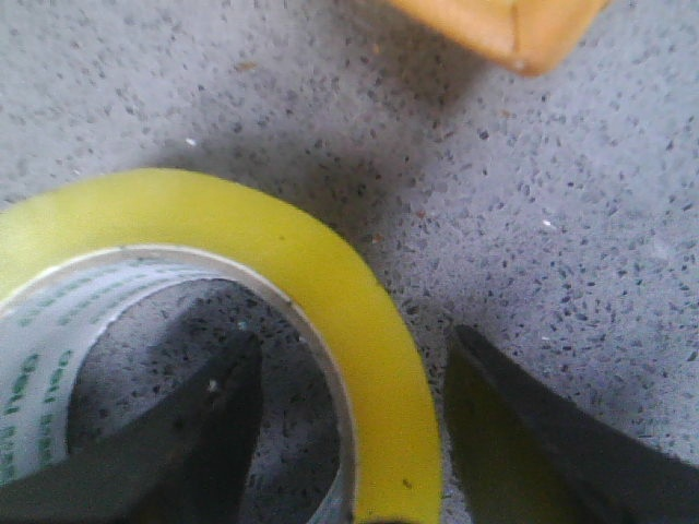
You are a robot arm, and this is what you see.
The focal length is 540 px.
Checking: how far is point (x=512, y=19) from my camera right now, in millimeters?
Roughly 92 mm.
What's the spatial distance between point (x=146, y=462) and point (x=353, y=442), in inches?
Roughly 1.7 in.
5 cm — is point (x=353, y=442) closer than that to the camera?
Nope.
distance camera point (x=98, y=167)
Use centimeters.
Roughly 15.4 cm.
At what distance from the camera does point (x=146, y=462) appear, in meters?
Roughly 0.064 m.
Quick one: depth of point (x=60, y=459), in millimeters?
Roughly 139 mm.
